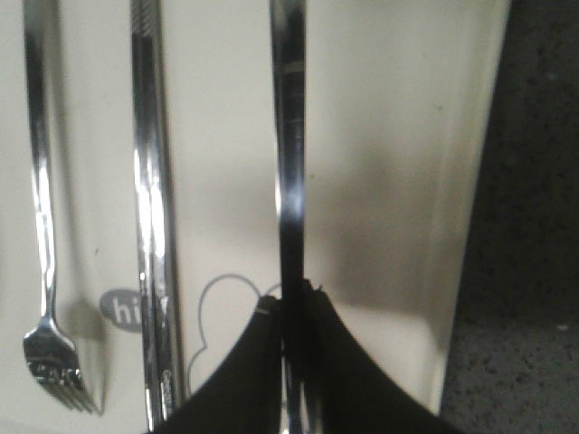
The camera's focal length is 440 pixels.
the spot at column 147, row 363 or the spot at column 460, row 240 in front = The spot at column 460, row 240.
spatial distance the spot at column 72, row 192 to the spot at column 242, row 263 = 7.0 cm.
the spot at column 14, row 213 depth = 17.7 cm.
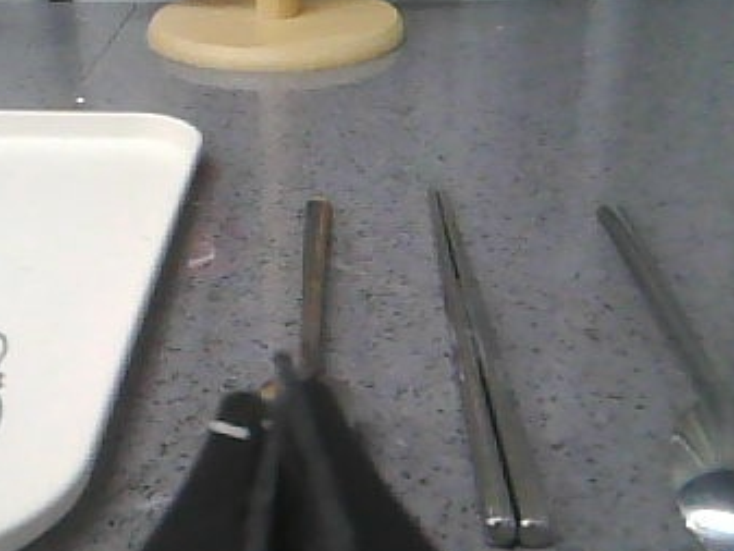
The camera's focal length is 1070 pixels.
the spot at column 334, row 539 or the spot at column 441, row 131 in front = The spot at column 334, row 539.
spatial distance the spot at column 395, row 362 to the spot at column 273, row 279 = 6.1 cm.
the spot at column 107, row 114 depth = 44.9 cm.
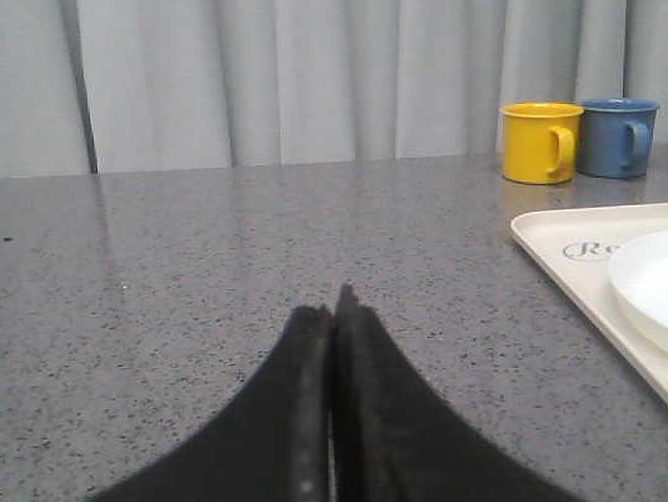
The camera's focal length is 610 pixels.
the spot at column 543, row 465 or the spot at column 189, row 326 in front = The spot at column 543, row 465.
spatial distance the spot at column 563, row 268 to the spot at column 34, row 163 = 57.3 cm.
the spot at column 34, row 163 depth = 68.7 cm.
